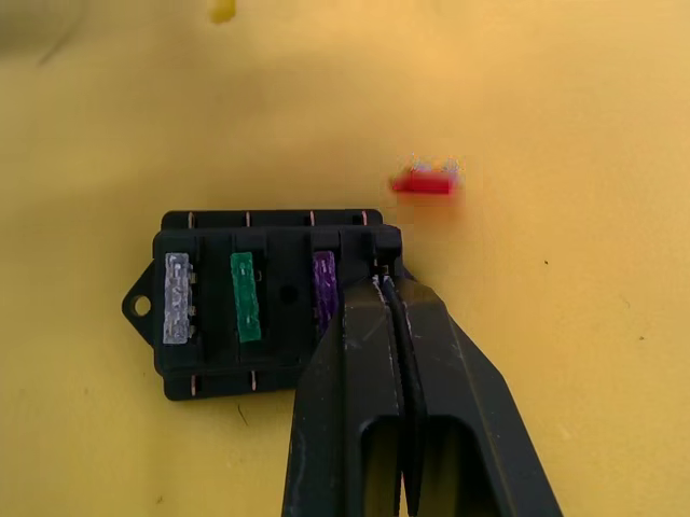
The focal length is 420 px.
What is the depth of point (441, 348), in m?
0.067
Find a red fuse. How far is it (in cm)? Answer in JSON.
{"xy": [423, 184], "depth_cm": 13.4}
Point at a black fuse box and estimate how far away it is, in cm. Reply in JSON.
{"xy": [260, 308], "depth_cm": 11.4}
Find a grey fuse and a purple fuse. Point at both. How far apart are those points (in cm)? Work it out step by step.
Grey fuse: pixel (178, 298), depth ≈ 11.1 cm
Purple fuse: pixel (323, 288), depth ≈ 11.5 cm
Difference across the image ≈ 3.8 cm
Depth difference = 11.5 − 11.1 = 0.4 cm
Distance = √(difference across the image² + depth difference²) = √(3.8² + 0.4²) = 3.8 cm
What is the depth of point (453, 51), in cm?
15.4
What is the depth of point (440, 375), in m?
0.063
